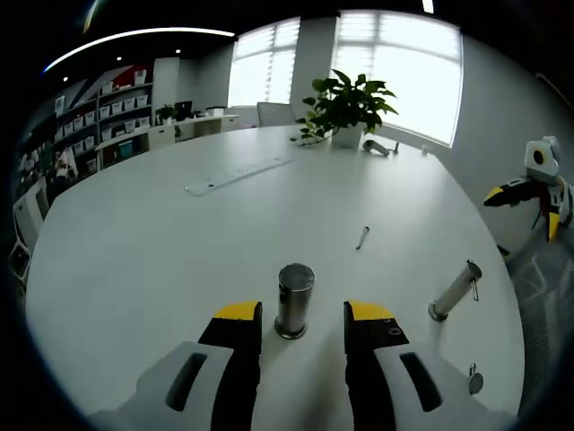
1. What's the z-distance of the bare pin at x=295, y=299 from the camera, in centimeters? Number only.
9.6
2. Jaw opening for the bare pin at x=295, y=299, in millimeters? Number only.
17
